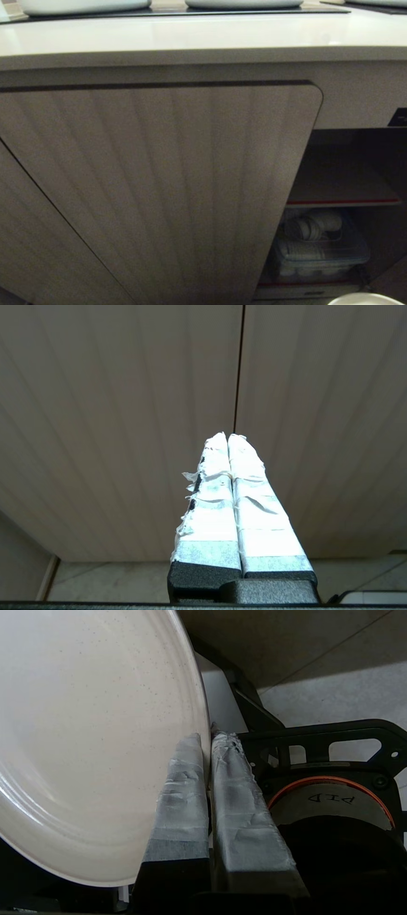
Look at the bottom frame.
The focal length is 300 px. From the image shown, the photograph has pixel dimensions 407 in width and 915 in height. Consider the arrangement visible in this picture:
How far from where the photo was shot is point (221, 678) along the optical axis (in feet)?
1.498

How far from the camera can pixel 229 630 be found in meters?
0.653

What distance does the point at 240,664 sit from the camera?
2.216 feet

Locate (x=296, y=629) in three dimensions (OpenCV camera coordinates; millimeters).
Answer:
(186, -269, 615)

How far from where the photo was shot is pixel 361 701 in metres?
0.631

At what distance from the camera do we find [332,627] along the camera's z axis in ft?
1.952

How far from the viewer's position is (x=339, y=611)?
22.87 inches

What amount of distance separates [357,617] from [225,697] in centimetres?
32.5

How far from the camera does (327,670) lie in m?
0.628

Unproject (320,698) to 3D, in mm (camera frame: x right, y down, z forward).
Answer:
(246, -137, 654)

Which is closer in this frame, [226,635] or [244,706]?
[244,706]

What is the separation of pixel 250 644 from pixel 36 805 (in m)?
0.575

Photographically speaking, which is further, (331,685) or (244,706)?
(331,685)

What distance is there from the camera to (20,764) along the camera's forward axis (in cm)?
19.6

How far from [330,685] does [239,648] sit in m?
0.207

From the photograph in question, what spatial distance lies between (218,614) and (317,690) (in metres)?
0.266

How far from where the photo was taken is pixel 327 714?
0.662 metres

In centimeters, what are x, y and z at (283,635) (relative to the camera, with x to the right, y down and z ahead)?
(16.3, -26.0, 62.6)

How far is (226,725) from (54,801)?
322 millimetres
